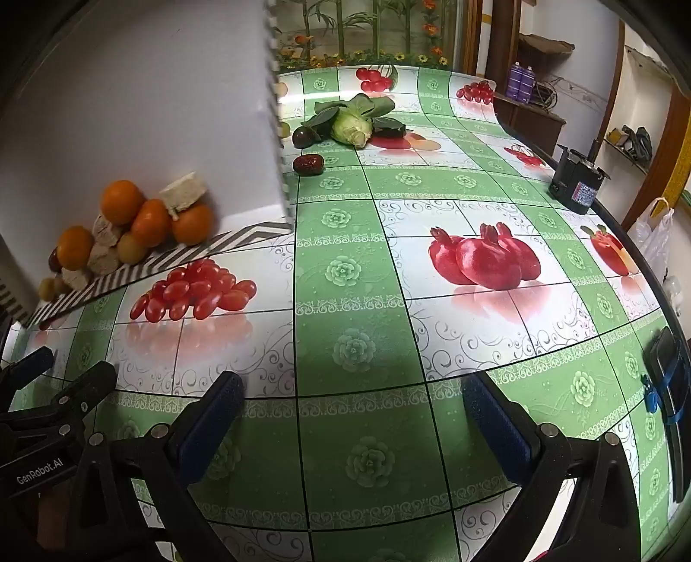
The surface at [223, 342]: more than 7.2 centimeters from the lens or not? Answer yes or no.

yes

What distance is the surface at [172, 406] from the camera at?

about 10.2 centimeters

nearer the camera? the surface at [421, 287] or the surface at [267, 450]

the surface at [267, 450]

Give me the depth of the surface at [159, 222].

about 13.7 centimeters

depth from camera for the surface at [556, 296]

about 14.1 centimeters

Does the surface at [460, 431] fall at a range of less than 4.5 centimeters from the camera? Answer yes or no.

no

Not the pixel distance, the real one: how far is the surface at [159, 222] from the surface at [172, 406]?

about 11.6 centimeters

